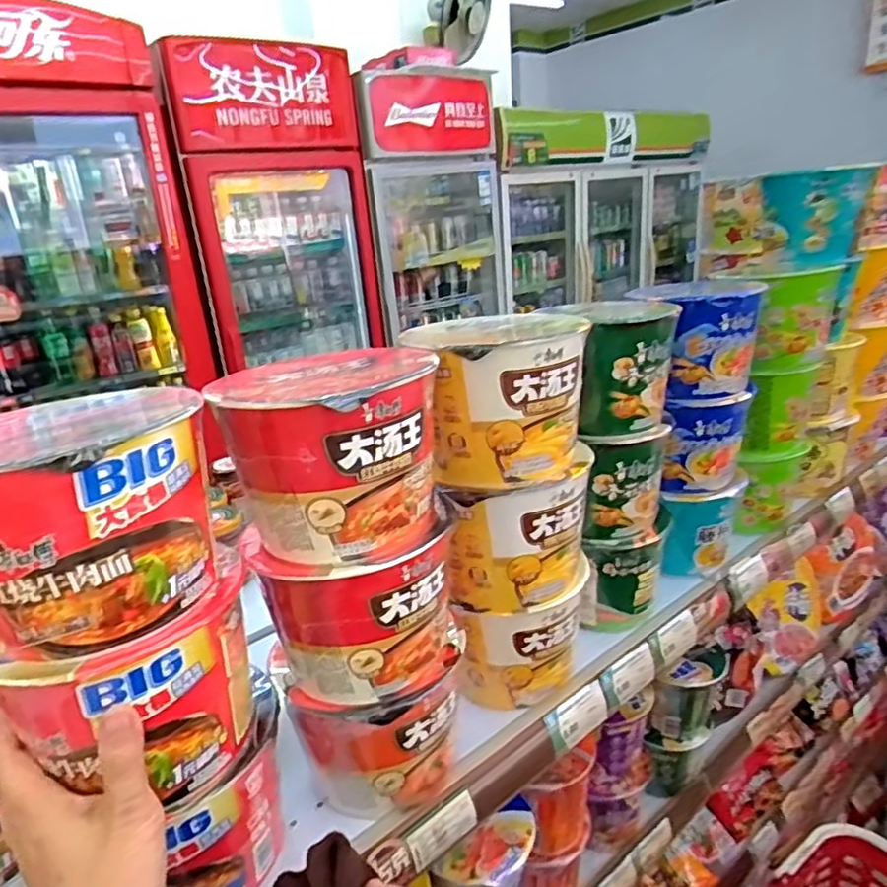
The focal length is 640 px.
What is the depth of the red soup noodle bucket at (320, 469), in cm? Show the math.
Opposite edges: (202, 394), (433, 394)
Real size ~ 15.0 cm
Size in pixels = 433 - 202 = 231 px
Depth = focal length * real size / size in pixels = 640 * 15.0 / 231 = 41.6 cm
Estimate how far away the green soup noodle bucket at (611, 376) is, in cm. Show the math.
Opposite edges: (540, 310), (680, 310)
Real size ~ 12.8 cm
Size in pixels = 680 - 540 = 140 px
Depth = focal length * real size / size in pixels = 640 * 12.8 / 140 = 58.5 cm
